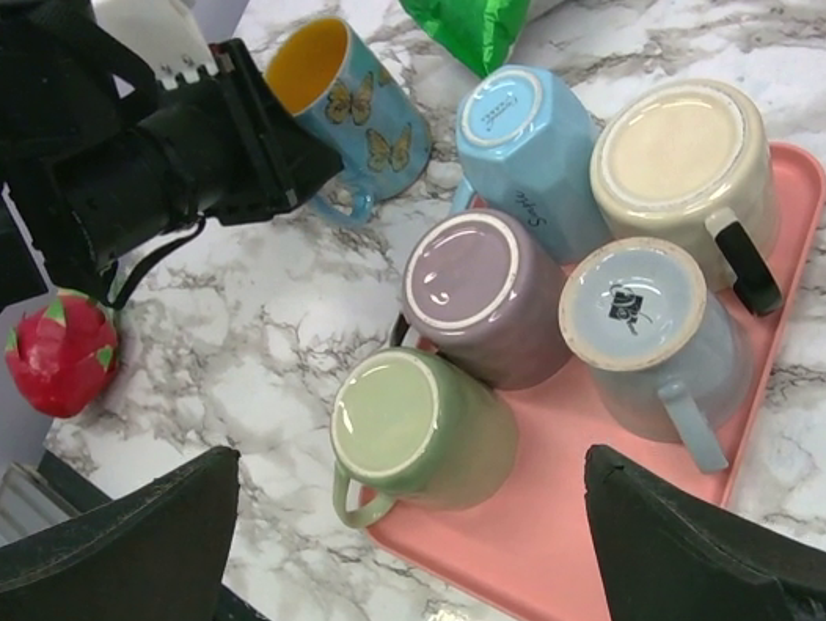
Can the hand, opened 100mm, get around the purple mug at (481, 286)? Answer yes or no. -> yes
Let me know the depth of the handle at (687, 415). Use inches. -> Close to 11.3in.
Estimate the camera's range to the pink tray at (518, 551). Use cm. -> Looks like 36.9cm.
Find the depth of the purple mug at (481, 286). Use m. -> Estimated at 0.334m.
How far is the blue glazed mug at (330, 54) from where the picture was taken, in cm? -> 44.7cm.
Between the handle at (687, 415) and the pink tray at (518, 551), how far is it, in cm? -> Around 13.6cm, point to point.
